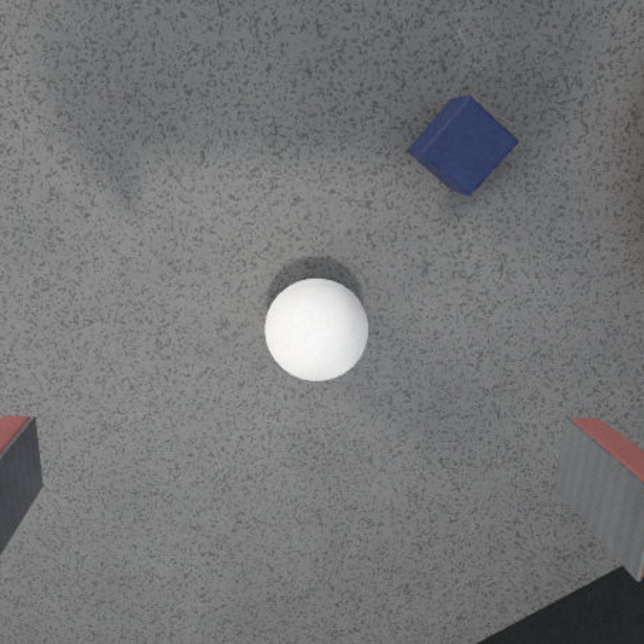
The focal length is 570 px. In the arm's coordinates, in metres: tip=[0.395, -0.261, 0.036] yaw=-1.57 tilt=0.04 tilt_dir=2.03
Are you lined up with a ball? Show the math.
Ball: at (316, 329)
Spot straight below the gripper: (287, 298)
Error right in the picture ≈ 0.010 m
Error up in the picture ≈ -0.008 m
Picture right, in the arm's axes = (cos(yaw), sin(yaw)) = (cos(-1.57), sin(-1.57)) = (0.001, -1.000)
Picture up, in the arm's axes = (-sin(yaw), cos(yaw)) = (1.000, 0.001)
Move = error right × picture right + error up × picture up = 0.010 × (0.001, -1.000) + (-0.008) × (1.000, 0.001) = (-0.008, -0.010) m
New position = tip + move = (0.395, -0.261) + (-0.008, -0.010) = (0.387, -0.271) m
Length of the move = √((-0.008)² + (-0.010)²) = 0.013 m
Lined up (within 0.02 m)? 0.013 < 0.02, so yes
